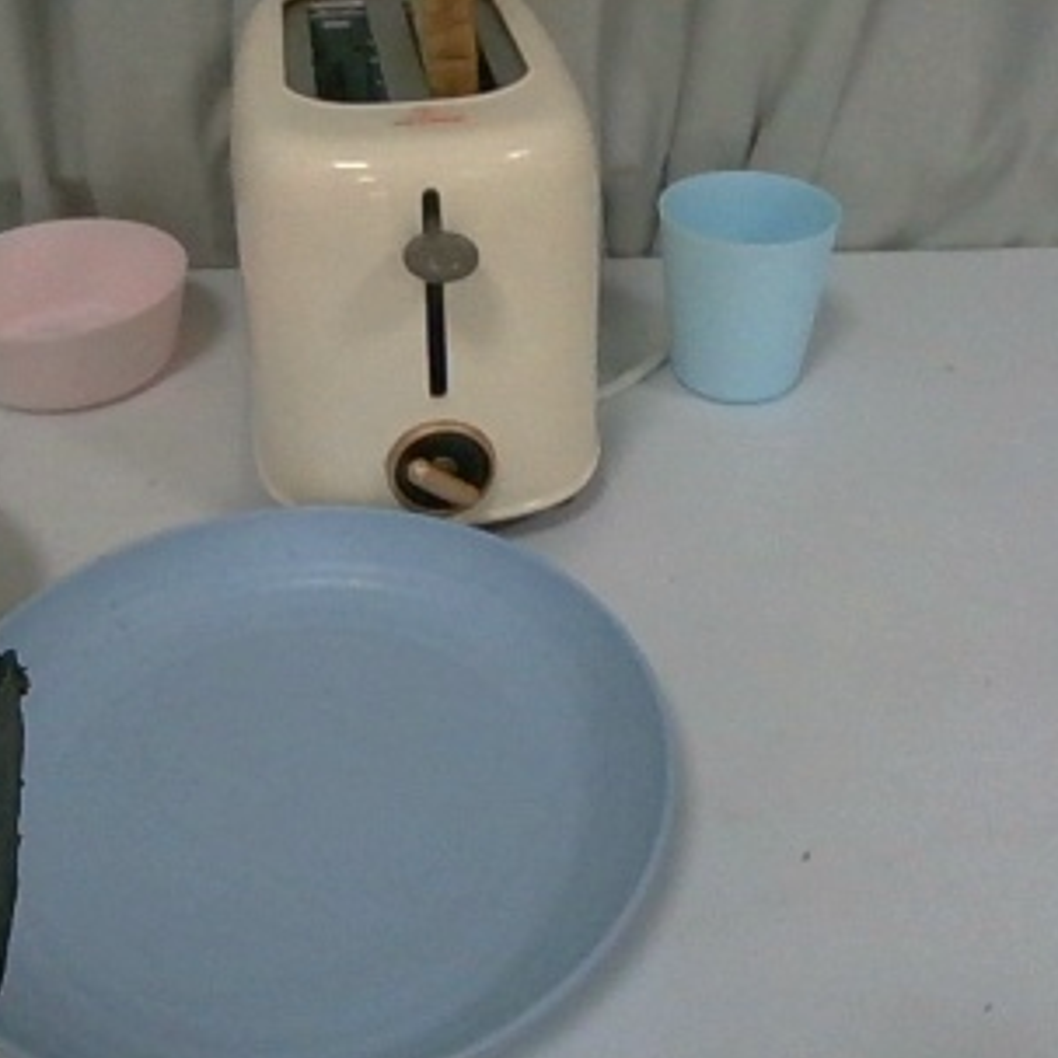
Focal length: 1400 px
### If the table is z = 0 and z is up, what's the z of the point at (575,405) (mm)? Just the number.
54

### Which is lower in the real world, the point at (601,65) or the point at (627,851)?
point at (627,851)

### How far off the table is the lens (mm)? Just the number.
342

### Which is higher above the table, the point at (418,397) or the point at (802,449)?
point at (418,397)

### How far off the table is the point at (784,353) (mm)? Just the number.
26

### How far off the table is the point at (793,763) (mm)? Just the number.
0

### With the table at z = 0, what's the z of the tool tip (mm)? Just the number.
271

